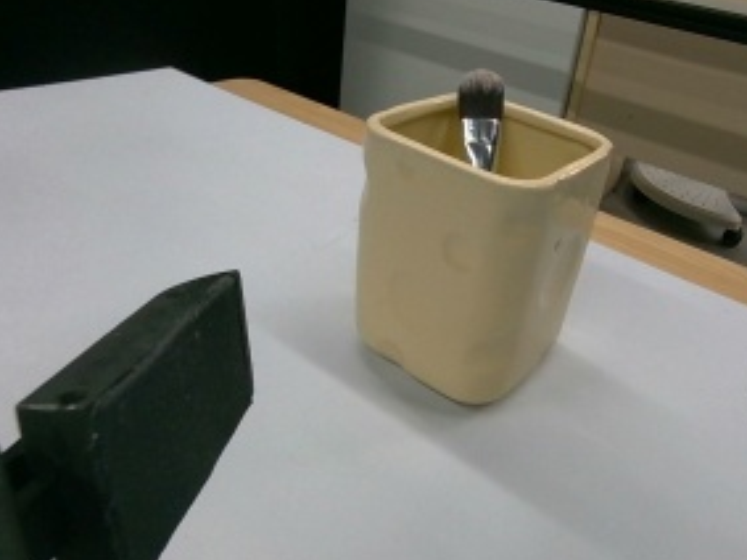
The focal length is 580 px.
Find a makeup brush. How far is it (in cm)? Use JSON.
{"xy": [481, 85], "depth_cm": 25.8}
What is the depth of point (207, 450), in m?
0.074
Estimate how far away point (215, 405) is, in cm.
7.6
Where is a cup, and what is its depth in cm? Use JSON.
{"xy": [473, 236], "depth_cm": 20.0}
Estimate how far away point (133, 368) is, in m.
0.061
